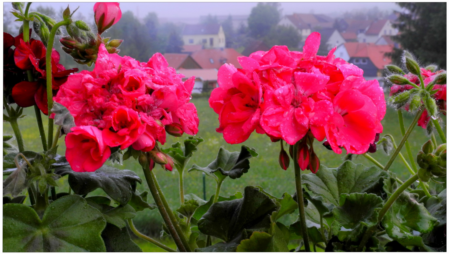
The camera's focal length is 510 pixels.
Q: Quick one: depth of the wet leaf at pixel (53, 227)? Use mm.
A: 348 mm from the camera.
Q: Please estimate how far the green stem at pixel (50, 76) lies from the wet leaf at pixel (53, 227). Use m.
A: Roughly 0.103 m.
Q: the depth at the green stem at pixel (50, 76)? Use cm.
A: I'd say 34.7 cm.
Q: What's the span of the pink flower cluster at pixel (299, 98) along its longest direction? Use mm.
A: Probably 112 mm.
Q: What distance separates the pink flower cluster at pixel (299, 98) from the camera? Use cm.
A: 33.0 cm, roughly.
